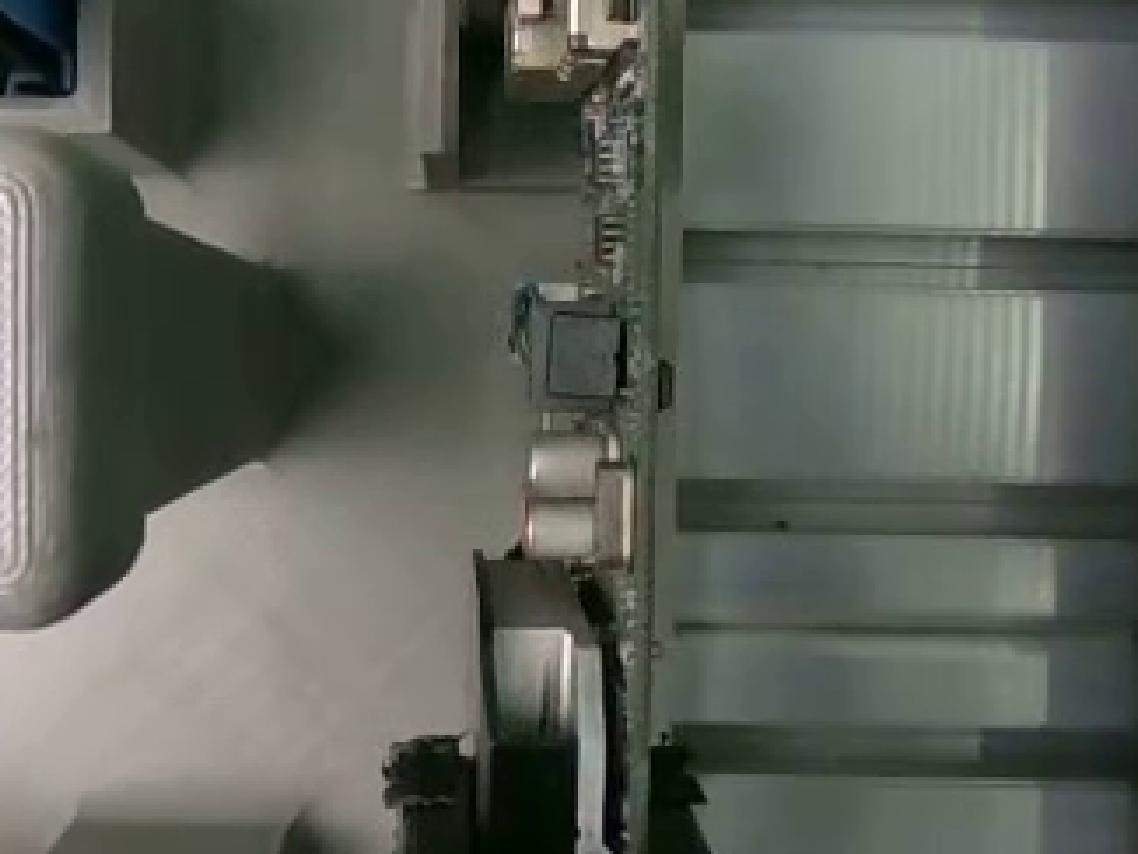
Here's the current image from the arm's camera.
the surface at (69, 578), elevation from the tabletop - 13.9 cm
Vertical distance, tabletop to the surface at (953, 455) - 0.0 cm
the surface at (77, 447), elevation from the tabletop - 13.8 cm
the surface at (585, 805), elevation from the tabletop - 9.3 cm
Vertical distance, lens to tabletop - 21.6 cm
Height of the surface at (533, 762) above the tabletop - 9.0 cm
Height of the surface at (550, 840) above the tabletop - 9.2 cm
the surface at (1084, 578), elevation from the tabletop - 0.0 cm
